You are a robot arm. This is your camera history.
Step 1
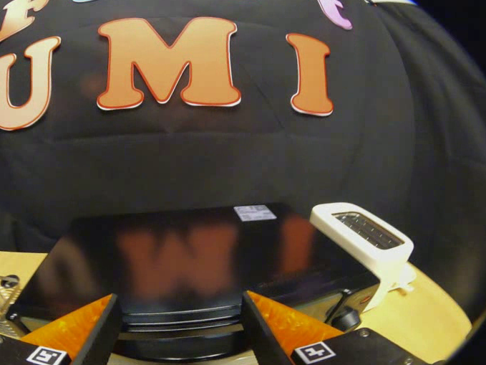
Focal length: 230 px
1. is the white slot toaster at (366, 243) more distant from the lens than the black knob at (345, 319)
yes
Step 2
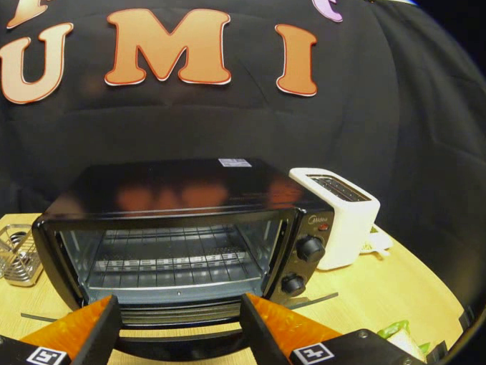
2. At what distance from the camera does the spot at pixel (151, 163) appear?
about 35.1 cm
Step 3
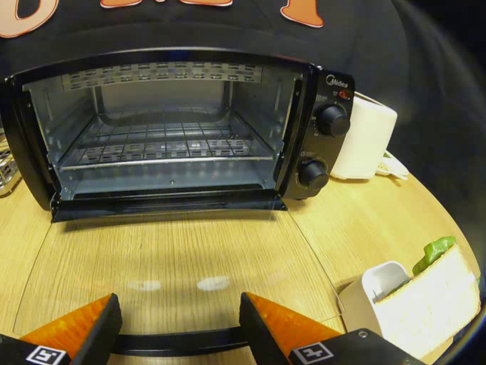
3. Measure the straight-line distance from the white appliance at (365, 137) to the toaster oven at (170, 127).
about 31.5 cm
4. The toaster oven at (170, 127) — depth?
about 35.9 cm
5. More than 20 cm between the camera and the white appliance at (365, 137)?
yes
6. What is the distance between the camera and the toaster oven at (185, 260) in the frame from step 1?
about 19.1 cm
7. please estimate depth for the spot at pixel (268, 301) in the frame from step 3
about 12.8 cm
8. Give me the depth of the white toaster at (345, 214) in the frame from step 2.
about 36.6 cm
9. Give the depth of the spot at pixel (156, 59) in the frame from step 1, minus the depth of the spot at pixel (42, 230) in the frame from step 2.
31.3 cm
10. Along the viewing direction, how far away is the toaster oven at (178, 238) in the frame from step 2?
about 39.1 cm
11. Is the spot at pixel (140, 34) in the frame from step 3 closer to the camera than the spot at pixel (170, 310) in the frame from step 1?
no
